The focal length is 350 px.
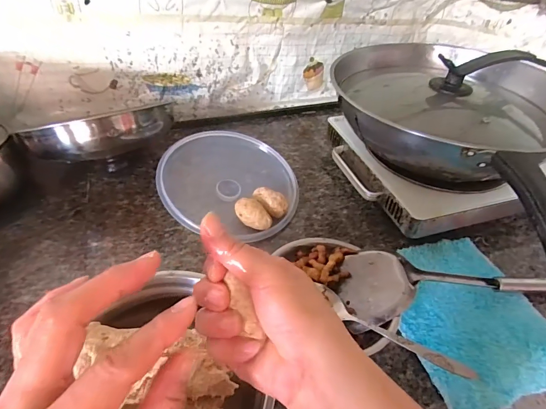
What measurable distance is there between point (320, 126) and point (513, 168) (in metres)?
0.44

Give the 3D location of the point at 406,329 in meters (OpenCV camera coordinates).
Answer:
(0.150, 0.140, 0.393)

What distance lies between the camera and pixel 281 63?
2.364 ft

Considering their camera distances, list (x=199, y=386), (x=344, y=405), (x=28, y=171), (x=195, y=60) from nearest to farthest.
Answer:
(x=344, y=405) < (x=199, y=386) < (x=28, y=171) < (x=195, y=60)

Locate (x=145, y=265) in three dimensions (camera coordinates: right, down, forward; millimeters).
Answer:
(-68, 32, 185)

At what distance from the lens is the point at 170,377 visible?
175 mm

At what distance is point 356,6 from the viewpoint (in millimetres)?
687

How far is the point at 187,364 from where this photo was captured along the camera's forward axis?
0.18 metres

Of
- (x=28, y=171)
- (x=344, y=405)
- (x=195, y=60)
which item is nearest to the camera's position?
(x=344, y=405)

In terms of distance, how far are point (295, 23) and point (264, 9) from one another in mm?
72

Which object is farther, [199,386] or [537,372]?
[537,372]

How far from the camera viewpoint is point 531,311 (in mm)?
423

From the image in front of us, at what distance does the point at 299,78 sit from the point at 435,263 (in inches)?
19.07

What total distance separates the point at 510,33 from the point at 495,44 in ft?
0.11

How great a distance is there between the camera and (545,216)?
285 millimetres

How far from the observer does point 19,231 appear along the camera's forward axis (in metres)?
0.47

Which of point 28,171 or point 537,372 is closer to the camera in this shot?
point 537,372

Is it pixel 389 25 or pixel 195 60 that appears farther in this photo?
pixel 389 25

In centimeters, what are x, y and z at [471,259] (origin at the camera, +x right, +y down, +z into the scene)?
(27.1, 7.4, 47.7)

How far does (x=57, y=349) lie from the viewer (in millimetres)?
156

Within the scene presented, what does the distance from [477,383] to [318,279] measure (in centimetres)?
18.5

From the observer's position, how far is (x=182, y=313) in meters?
0.17
